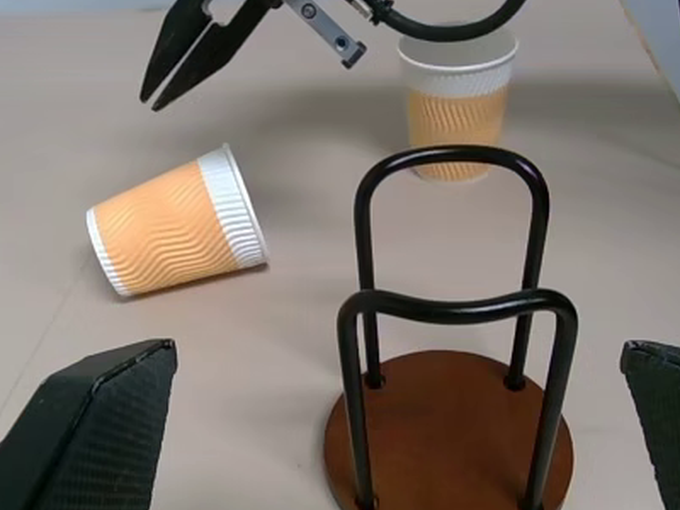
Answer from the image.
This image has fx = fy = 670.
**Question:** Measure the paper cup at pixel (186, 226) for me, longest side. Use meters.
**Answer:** 0.082 meters

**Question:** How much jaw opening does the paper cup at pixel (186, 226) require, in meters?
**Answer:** 0.057 meters

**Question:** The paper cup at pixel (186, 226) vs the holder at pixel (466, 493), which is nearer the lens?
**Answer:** the holder

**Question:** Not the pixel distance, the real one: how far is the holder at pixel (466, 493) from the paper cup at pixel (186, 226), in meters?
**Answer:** 0.191 meters

